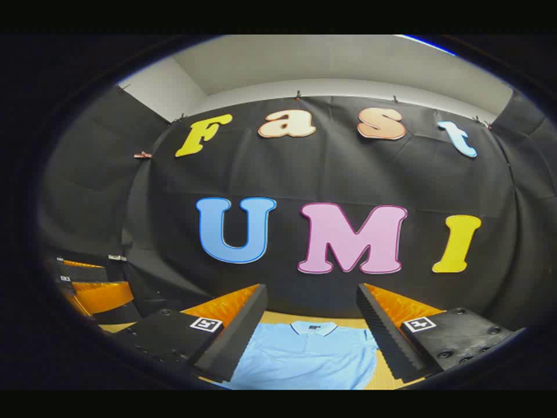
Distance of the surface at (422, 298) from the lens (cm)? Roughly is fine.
43
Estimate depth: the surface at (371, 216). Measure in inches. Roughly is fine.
19
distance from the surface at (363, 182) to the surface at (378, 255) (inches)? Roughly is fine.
11
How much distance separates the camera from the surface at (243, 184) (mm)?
610
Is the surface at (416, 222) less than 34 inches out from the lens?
yes
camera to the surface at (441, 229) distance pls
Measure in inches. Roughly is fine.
16
